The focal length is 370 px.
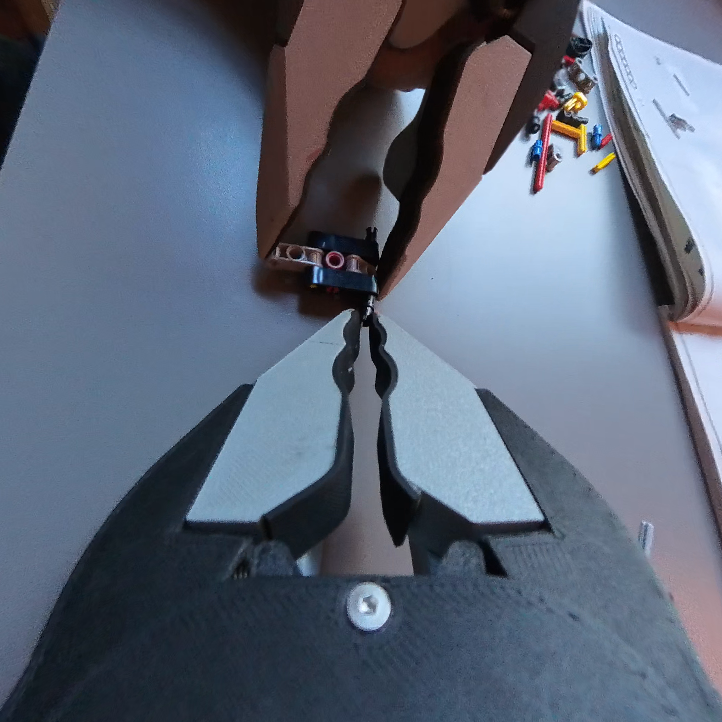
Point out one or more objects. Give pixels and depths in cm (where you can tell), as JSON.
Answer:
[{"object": "thin black pin", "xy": [369, 305]}, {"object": "open instruction booklet", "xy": [712, 179], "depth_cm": 25.6}]

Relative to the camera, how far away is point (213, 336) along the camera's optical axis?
0.14 metres

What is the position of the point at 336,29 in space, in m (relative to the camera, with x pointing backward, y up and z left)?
(-0.105, 0.097, 0.007)

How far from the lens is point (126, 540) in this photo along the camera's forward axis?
0.06 metres

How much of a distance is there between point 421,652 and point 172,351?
0.12m

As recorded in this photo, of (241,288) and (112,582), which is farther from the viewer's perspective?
(241,288)

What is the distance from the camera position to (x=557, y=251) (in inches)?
8.34

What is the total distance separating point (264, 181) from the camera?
12.5 cm

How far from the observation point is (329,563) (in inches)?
5.35

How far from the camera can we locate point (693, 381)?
21.3 cm

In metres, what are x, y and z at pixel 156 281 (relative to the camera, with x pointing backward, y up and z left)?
(-0.141, 0.031, 0.078)

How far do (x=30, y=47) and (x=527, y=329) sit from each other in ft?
1.30

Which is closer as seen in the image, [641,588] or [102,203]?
[641,588]

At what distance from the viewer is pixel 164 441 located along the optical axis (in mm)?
129

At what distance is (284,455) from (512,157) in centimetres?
22.9

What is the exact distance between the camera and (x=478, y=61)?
122 mm

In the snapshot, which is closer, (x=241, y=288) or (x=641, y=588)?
(x=641, y=588)

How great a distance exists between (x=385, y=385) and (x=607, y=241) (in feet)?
0.67
